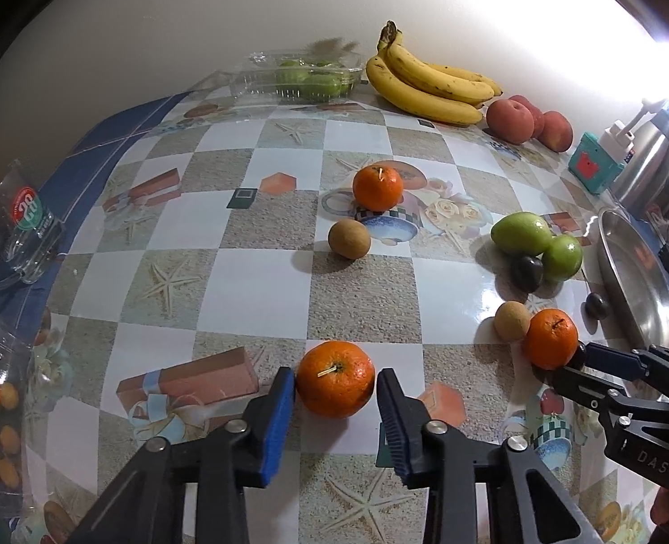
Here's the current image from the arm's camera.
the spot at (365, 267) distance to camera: 17.9 centimetres
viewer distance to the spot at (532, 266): 16.4 centimetres
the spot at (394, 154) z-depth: 25.2 centimetres
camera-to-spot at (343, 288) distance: 16.9 centimetres
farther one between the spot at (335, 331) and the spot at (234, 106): The spot at (234, 106)
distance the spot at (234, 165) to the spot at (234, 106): 16.4 centimetres
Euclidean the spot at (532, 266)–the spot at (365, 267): 12.5 centimetres
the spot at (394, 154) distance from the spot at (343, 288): 16.2 centimetres
